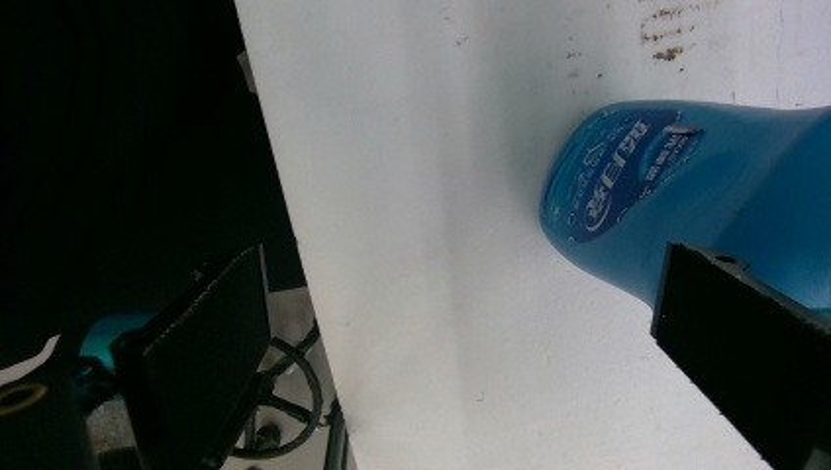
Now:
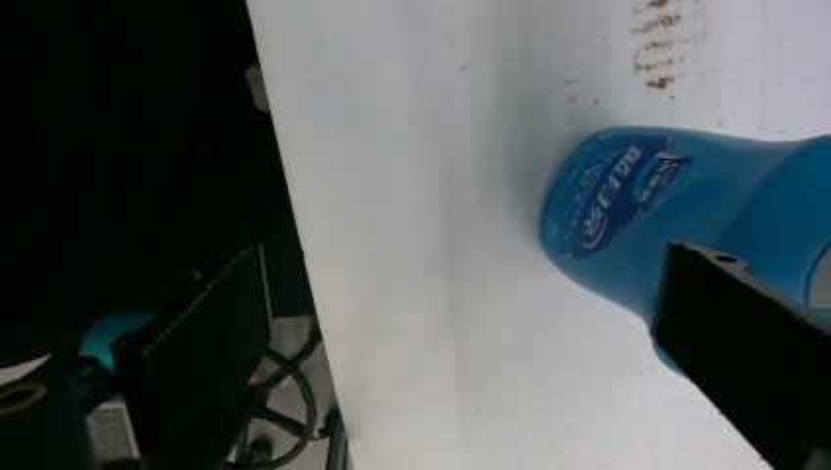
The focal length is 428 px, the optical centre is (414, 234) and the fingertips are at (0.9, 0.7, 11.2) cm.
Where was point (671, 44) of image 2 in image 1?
[680, 11]
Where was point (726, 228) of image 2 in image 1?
[741, 206]
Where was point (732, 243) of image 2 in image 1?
[747, 224]
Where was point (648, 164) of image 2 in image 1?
[655, 139]
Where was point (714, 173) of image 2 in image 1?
[728, 146]
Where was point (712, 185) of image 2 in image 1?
[725, 159]
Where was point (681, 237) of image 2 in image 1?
[690, 217]
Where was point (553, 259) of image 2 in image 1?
[555, 243]
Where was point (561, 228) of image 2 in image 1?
[563, 210]
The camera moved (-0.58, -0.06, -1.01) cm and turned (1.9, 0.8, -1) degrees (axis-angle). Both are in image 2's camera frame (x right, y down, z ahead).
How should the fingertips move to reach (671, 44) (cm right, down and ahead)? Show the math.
In image 1: (680, 11)
Lens distortion: small
Corrected for the turn = (680, 11) rotated by (-1.9, -0.8, 1) degrees = (671, 35)
Disparity in y = 35 - 44 = -9 px, too small to triangulate
Depth by eye ~ 25.4 cm
Right of the camera ~ 15.4 cm
Down from the camera ~ -11.4 cm
Offset = (right, down, depth) - fingertips = (15.4, -11.4, 25.4) - (0.9, 0.7, 11.2) = (14.5, -12.1, 14.2) cm
Between the fingers? no
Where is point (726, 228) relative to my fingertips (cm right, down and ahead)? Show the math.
In image 1: (741, 206)
Lens distortion: small
Corrected for the turn = (741, 206) rotated by (-1.9, -0.8, 1) degrees = (732, 226)
Disparity in x = 732 - 726 = 6 px, too small to triangulate
Depth by eye ~ 12.4 cm
Right of the camera = (x - centre x) * depth / focal length = (726 - 414) * 12.4 / 428 = 9.0 cm
Down from the camera = (y - centre y) * depth / focal length = (228 - 234) * 12.4 / 428 = -0.2 cm
Offset = (right, down, depth) - fingertips = (9.0, -0.2, 12.4) - (0.9, 0.7, 11.2) = (8.1, -0.9, 1.2) cm
Between the fingers? no
